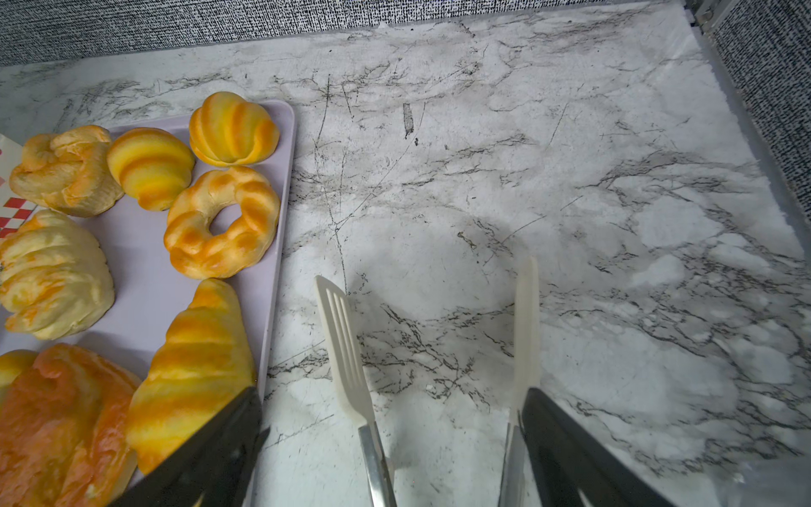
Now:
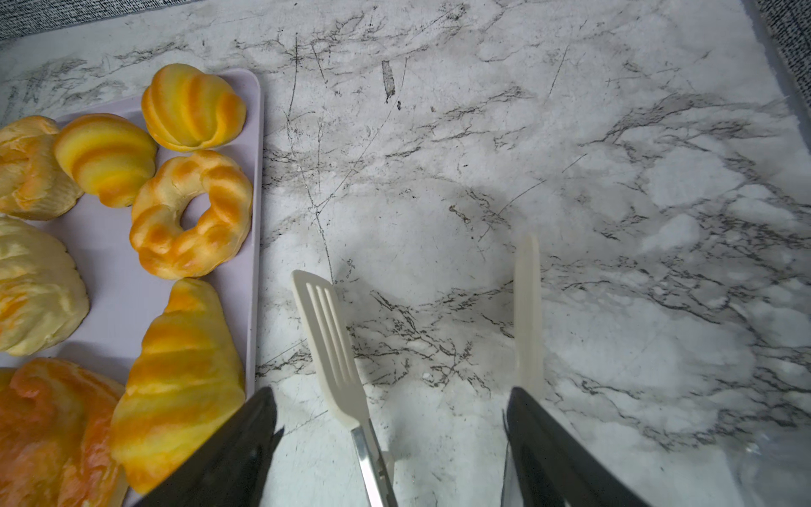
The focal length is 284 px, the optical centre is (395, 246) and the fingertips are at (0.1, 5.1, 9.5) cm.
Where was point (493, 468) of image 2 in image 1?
[490, 482]
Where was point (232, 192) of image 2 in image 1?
[262, 204]
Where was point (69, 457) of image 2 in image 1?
[81, 439]
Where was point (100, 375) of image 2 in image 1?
[118, 365]
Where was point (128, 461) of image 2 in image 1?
[143, 443]
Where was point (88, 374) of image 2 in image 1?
[106, 362]
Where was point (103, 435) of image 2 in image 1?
[117, 420]
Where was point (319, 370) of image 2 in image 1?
[333, 369]
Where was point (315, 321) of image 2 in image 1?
[332, 323]
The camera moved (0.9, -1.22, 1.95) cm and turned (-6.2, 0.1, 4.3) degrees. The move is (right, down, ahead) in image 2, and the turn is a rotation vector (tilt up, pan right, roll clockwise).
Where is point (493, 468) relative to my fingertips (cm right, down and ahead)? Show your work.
Same point in image 1: (490, 482)
Lens distortion: small
With the camera's turn undone = (490, 482) rotated by (6.2, -0.1, -4.3) degrees = (497, 427)
Disparity in y = 427 − 468 = -41 px
Pixels from centre = 427 − 246 = 181 px
Depth = (focal length × move down − pixels from centre × move ahead) / disparity = (284 × (-1.22) − 181 × 1.95) / (-41) = (-346.48 − 352.95) / (-41) = -699.43 / (-41) = 17.1 cm
Right of the camera ≈ 5.9 cm
Down from the camera ≈ 12.5 cm
From the fingertips = (right, down, depth) − fingertips = (5.9, 12.5, 17.1) − (0.1, 5.1, 9.5) = (5.8, 7.4, 7.6) cm
Between the fingers? no
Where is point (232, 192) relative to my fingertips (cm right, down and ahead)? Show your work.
Same point in image 1: (262, 204)
Lens distortion: small
With the camera's turn undone = (262, 204) rotated by (6.2, -0.1, -4.3) degrees = (255, 182)
Disparity in x = 255 − 232 = 23 px
Pixels from centre = 255 − 395 = -140 px
Depth = (focal length × move right − pixels from centre × move ahead) / disparity = (284 × 0.9 − (-140) × 1.95) / 23 = (255.6 − (-273)) / 23 = 528.6 / 23 = 23.0 cm
Right of the camera ≈ -13.2 cm
Down from the camera ≈ -4.0 cm
From the fingertips = (right, down, depth) − fingertips = (-13.2, -4.0, 23.0) − (0.1, 5.1, 9.5) = (-13.3, -9.1, 13.5) cm
Between the fingers? no
